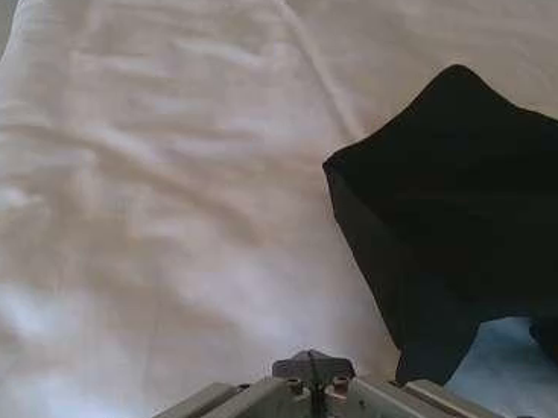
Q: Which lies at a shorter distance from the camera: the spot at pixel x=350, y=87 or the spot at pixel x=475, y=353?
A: the spot at pixel x=475, y=353
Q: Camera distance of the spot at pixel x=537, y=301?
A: about 9.7 in
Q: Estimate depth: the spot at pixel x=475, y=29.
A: about 21.8 in
